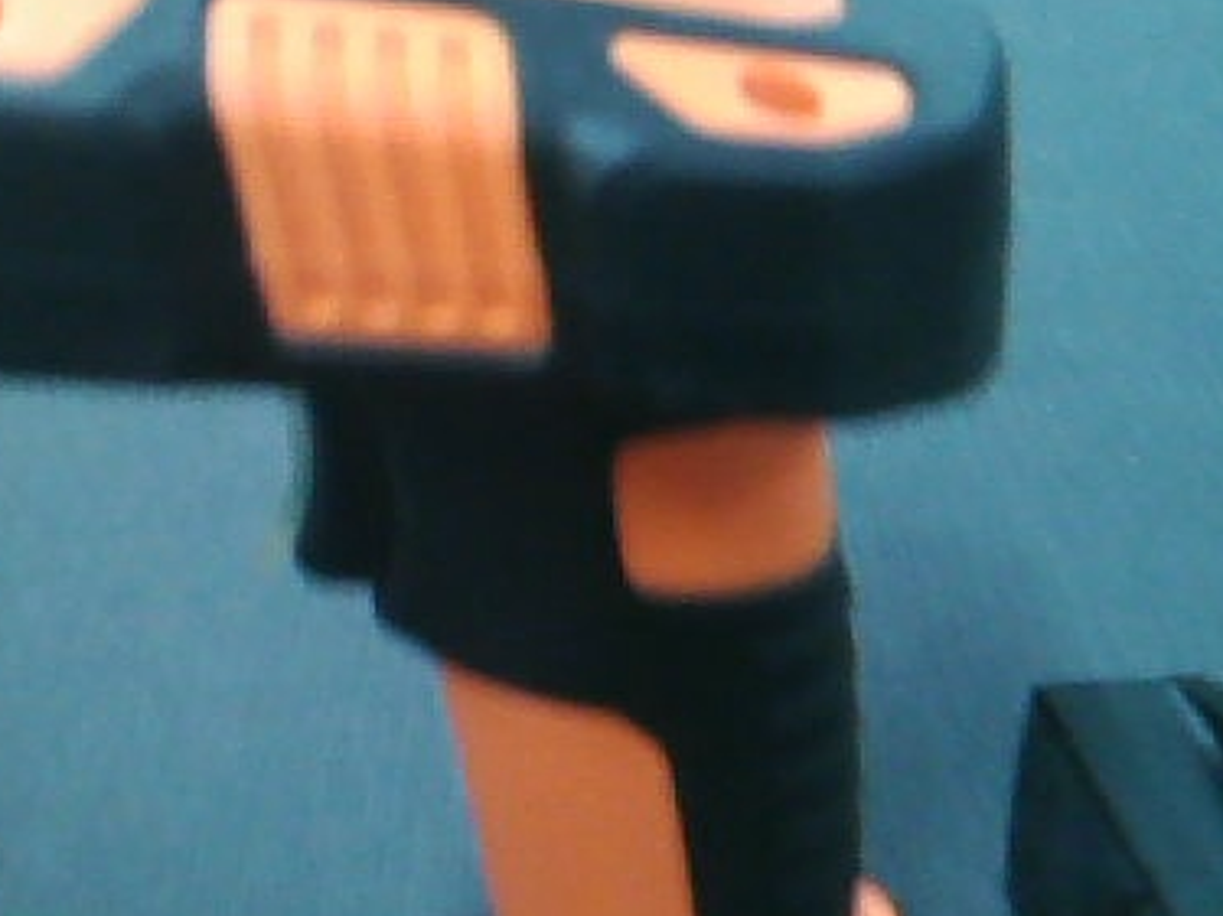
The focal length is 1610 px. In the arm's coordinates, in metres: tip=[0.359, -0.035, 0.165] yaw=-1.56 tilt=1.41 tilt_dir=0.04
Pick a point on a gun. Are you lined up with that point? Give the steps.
Gun: pixel (556, 506)
Where the gripper would land if it went straight down: below the image
Offset right in the image ≈ 0.007 m
Offset up in the image ≈ 0.028 m
Image right, in the arm's axes = (cos(yaw), sin(yaw)) = (cos(-1.56), sin(-1.56)) = (0.011, -1.000)
Image up, in the arm's axes = (-sin(yaw), cos(yaw)) = (1.000, 0.011)
Move = offset right × image right + offset up × image up = 0.007 × (0.011, -1.000) + 0.028 × (1.000, 0.011) = (0.028, -0.007) m
Target = tip + move = (0.359, -0.035) + (0.028, -0.007) = (0.387, -0.042) m
Distance to move = √(0.028² + (-0.007)²) = 0.029 m
Lined up (within 0.02 m)? 0.029 ≥ 0.02, so no
